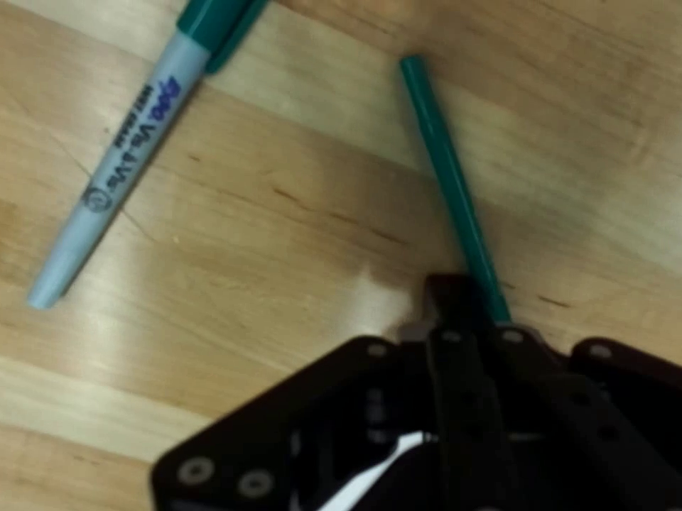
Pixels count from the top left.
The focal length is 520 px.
- Find the depth of the spot at (444,357). Report lengths in inches. Tell me briefly.
- That's 4.5 inches.
- Find the depth of the spot at (630,81). Report lengths in inches. Tell me briefly.
- That's 5.7 inches.
- Find the depth of the spot at (536,216). Report lengths in inches. Tell me briefly.
- That's 6.3 inches.
- Find the depth of the spot at (498,20). Report lengths in inches. Tell me briefly.
- That's 5.5 inches.
- Find the depth of the spot at (138,220). Report lengths in inches. Tell me briefly.
- That's 6.2 inches.
- Find the depth of the spot at (357,473). Report lengths in inches. Tell me briefly.
- That's 4.5 inches.
- How far is it from the spot at (498,20) over to the spot at (536,216)? Report lengths in inches. Tell me briefly.
- They're about 2.3 inches apart.
- depth of the spot at (206,373)
Report lengths in inches. Tell me briefly.
- 7.0 inches or so.
